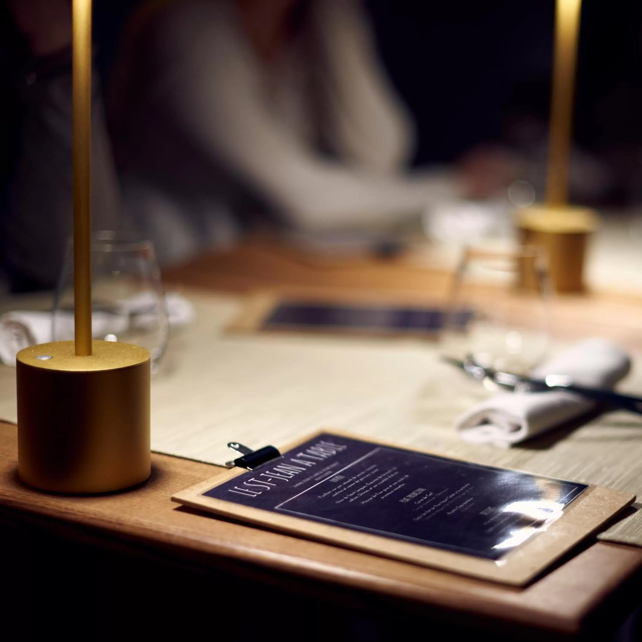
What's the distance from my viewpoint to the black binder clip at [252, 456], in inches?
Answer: 36.1 in
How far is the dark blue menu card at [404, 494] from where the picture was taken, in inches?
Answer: 34.3 in
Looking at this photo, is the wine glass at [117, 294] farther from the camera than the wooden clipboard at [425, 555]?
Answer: yes
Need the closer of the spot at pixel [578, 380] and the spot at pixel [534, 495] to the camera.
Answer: the spot at pixel [534, 495]
